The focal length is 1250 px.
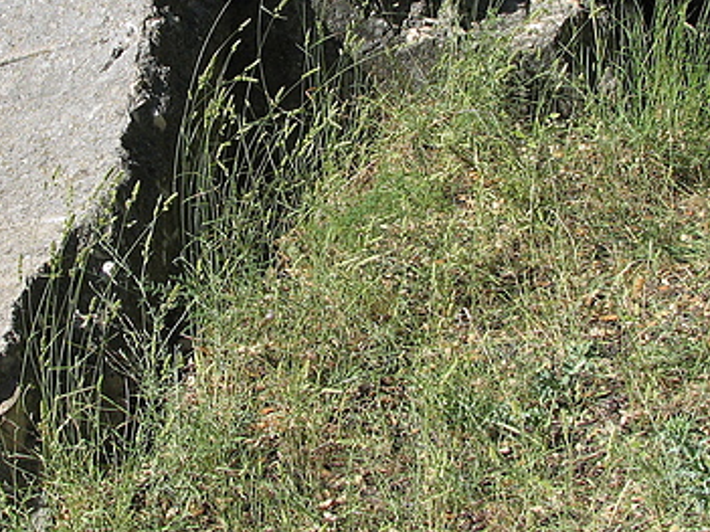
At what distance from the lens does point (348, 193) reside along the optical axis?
3.74 m

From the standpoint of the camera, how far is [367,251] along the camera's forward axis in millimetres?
3516

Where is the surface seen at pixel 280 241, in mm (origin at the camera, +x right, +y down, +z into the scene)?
(-214, -70, 3572)

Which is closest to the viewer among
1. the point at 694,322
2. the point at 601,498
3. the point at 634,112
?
the point at 601,498

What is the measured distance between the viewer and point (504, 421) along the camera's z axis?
3075 mm

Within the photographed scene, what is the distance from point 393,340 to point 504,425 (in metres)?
0.42

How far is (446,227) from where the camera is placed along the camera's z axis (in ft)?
11.9

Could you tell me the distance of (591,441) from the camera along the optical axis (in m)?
3.02

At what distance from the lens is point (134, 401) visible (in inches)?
124

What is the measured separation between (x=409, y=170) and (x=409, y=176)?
0.06 metres

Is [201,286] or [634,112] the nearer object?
[201,286]

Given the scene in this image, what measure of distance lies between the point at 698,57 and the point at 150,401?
2151mm

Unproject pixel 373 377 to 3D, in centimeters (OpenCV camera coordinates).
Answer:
(4, 28, 324)

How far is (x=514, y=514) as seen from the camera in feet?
9.32

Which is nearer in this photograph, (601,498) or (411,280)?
(601,498)

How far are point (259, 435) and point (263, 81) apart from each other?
1442mm

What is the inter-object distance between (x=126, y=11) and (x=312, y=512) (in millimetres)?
1584

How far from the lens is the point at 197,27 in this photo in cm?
377

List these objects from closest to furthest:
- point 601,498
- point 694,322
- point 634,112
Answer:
point 601,498 < point 694,322 < point 634,112

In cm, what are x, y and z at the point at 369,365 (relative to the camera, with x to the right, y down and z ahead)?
(3, 25, 328)

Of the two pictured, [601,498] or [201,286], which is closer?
[601,498]

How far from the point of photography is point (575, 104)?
4.21 m

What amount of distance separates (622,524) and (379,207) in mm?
1224
